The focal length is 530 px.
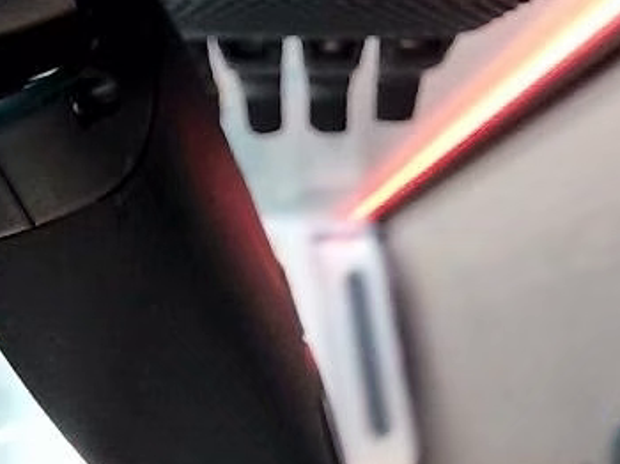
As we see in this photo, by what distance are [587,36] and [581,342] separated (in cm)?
44.0

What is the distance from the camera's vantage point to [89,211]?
0.062m

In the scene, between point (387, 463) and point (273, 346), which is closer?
point (273, 346)

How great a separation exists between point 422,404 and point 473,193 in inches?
21.33

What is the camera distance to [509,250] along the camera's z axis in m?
0.971

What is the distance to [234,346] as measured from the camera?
0.254 feet

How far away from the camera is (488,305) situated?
3.400 ft

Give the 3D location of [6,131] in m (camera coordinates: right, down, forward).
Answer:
(-0.034, -0.011, 0.056)

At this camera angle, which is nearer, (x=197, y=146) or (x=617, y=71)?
(x=197, y=146)

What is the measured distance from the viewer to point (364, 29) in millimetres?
81

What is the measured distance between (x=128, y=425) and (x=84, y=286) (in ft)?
0.085

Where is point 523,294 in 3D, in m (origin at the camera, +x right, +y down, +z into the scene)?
(0.359, 0.104, 0.949)

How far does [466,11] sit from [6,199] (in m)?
0.066

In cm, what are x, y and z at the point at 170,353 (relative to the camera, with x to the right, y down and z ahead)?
(-2.0, 1.7, 7.5)

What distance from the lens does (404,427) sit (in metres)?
1.293

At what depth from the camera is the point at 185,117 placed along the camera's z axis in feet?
0.212

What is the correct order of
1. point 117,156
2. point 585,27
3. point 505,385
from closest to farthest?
point 117,156, point 585,27, point 505,385

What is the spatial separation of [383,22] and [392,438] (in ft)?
4.304

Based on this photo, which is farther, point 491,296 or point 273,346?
point 491,296

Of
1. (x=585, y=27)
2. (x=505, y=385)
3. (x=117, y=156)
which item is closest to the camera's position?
(x=117, y=156)

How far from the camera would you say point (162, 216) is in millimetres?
65

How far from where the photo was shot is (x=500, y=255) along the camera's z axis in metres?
0.992
